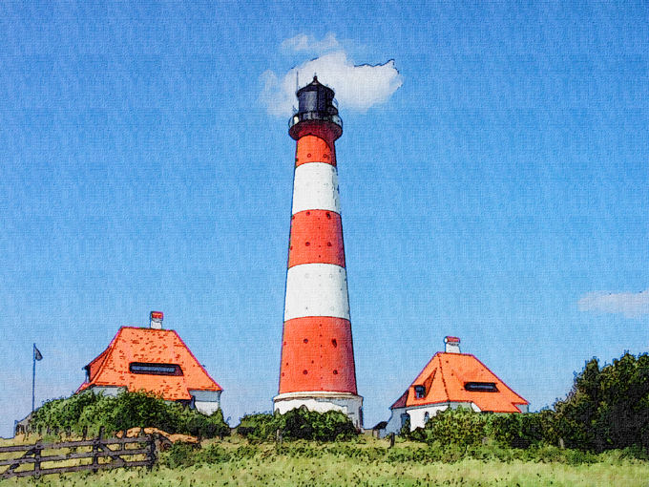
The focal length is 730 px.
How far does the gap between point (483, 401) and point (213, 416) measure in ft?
58.9

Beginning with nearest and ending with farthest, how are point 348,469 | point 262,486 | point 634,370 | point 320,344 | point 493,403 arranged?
point 262,486 → point 348,469 → point 634,370 → point 320,344 → point 493,403

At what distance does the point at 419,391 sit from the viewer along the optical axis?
49.5m

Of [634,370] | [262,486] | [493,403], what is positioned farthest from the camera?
[493,403]

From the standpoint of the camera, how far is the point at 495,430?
36.8 metres

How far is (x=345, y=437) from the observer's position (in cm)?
3803

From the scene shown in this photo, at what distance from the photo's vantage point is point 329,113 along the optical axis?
4416 centimetres

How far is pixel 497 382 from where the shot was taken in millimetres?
51844

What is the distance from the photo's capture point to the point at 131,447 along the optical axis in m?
32.1

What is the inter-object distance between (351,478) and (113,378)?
77.6ft

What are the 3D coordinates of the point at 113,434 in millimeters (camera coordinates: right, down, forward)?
(-10472, 9479, 36312)

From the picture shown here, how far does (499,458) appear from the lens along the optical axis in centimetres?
3058

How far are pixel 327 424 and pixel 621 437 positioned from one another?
14.1 m

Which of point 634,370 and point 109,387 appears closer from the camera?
point 634,370

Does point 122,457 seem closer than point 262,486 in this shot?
No

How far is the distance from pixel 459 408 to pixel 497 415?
202 cm

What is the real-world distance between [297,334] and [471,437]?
10.7m

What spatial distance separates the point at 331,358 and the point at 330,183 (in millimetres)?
10153

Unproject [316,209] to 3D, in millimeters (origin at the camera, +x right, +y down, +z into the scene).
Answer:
(-465, -1941, 42000)

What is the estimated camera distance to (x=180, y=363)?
46406 millimetres

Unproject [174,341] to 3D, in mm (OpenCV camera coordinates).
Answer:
(-9817, 6389, 47875)

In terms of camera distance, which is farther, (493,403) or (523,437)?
(493,403)

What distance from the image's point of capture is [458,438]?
1425 inches
